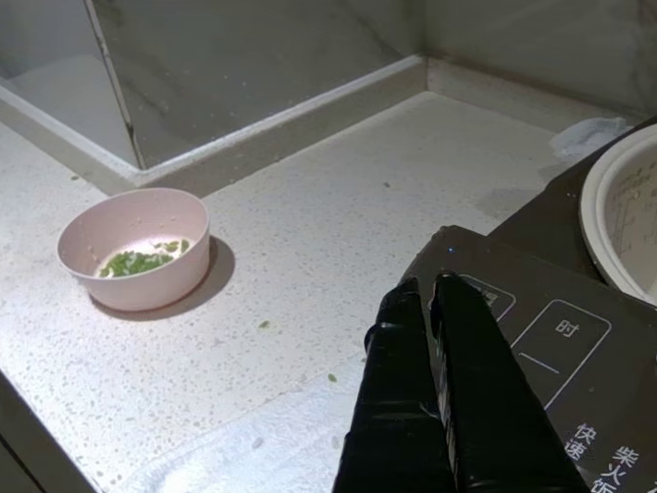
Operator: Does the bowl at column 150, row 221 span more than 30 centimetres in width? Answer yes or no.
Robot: No
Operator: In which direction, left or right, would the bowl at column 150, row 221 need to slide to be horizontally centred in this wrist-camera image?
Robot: Right
